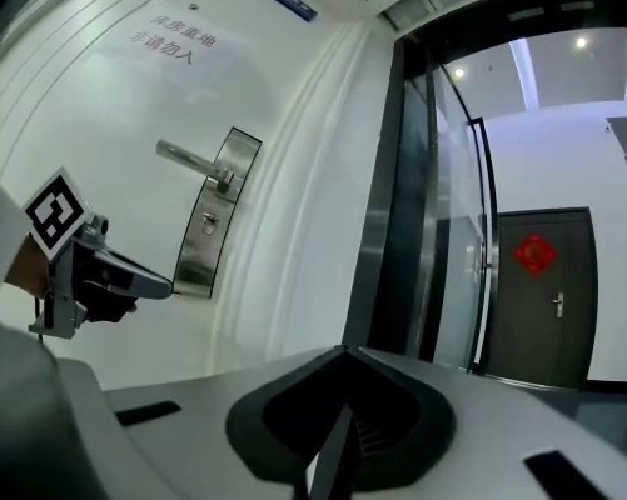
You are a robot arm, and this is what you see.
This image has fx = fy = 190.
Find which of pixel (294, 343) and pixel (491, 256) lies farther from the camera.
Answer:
pixel (491, 256)
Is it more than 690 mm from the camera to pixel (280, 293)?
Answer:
no
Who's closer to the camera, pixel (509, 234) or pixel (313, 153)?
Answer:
pixel (313, 153)
